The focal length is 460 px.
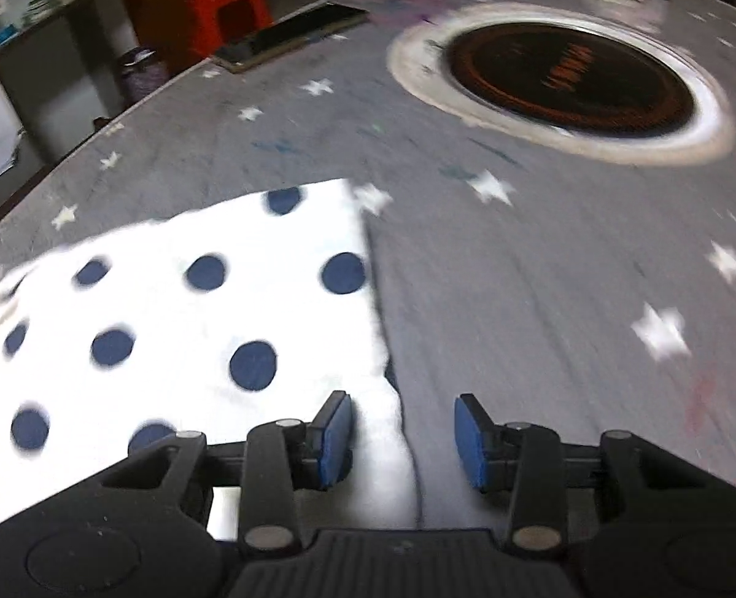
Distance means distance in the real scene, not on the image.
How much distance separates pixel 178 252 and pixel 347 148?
123 millimetres

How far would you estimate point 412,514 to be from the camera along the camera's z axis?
14.9cm

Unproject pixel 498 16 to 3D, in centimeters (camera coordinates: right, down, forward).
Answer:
(13.8, -30.9, 41.5)

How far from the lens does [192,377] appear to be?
18.7cm

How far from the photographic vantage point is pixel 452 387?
17.7cm

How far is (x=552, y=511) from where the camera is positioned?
61 mm

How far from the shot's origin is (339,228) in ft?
0.754

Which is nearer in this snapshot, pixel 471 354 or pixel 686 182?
pixel 471 354

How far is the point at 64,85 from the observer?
1.399 metres

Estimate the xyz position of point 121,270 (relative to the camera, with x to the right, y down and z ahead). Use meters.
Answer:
(-0.140, -0.016, 0.230)

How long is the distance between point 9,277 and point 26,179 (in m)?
1.259

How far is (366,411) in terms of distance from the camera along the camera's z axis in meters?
0.172

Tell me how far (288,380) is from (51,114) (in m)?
1.929

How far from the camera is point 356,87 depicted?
12.97 inches

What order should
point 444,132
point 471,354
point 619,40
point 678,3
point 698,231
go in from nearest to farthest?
point 471,354, point 698,231, point 444,132, point 619,40, point 678,3

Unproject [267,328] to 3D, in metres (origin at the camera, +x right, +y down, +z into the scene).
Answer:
(-0.045, 0.013, 0.200)

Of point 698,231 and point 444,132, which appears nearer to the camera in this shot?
point 698,231

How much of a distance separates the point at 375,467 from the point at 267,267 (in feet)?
0.362

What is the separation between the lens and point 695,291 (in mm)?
185

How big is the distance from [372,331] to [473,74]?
256 mm

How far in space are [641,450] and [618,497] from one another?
17mm

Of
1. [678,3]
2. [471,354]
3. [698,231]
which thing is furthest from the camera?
[678,3]

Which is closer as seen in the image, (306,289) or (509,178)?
(306,289)
